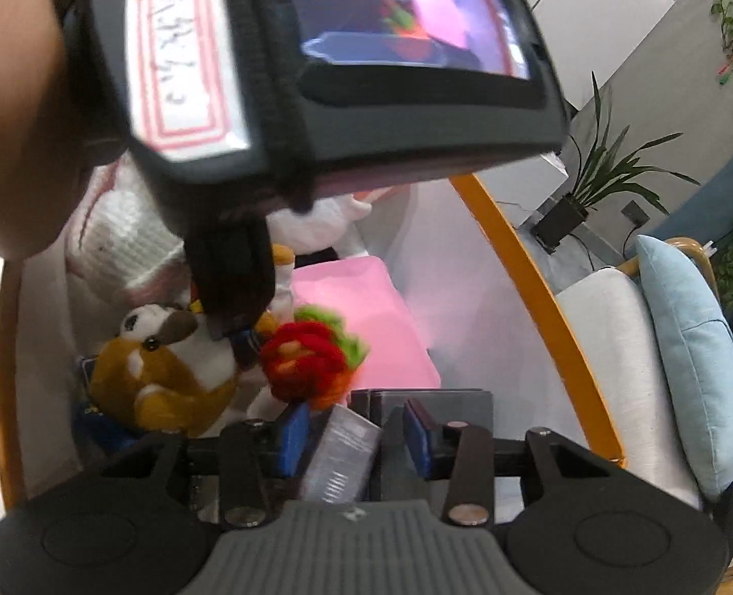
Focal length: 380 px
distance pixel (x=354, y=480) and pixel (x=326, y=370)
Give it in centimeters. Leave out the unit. 4.8
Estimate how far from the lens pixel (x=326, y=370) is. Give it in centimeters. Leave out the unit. 14.7
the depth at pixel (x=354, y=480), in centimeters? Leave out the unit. 14.4
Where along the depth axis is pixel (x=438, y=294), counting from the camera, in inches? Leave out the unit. 9.5
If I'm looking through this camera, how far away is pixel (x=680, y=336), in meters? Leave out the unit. 0.417
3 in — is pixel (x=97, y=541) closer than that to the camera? Yep.
